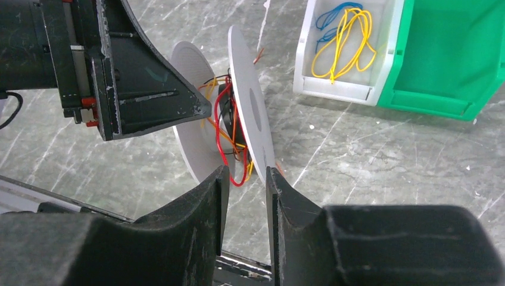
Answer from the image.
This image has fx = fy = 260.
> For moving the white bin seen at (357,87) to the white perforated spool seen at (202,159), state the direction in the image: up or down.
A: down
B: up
A
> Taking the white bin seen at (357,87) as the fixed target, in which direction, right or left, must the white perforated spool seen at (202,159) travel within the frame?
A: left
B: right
B
